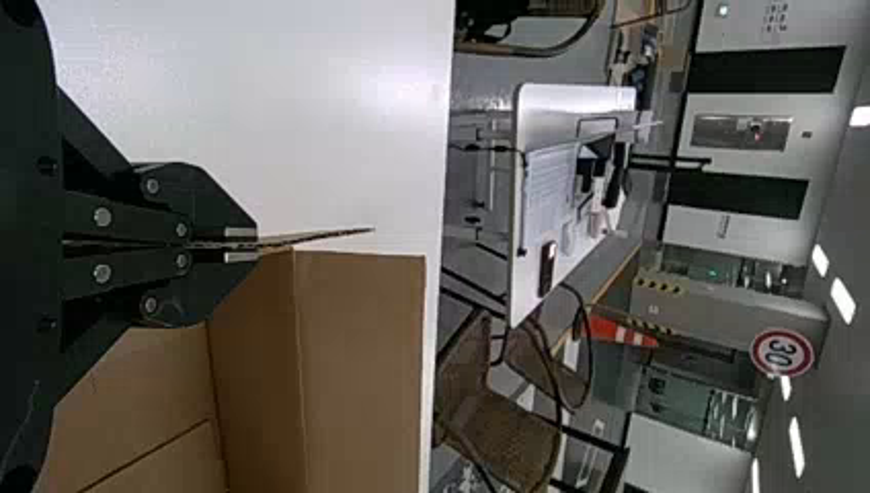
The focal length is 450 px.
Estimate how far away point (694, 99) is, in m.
7.259
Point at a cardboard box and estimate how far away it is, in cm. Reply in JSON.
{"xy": [314, 329], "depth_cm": 27.8}
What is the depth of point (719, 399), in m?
7.897
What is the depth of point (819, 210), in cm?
691.8
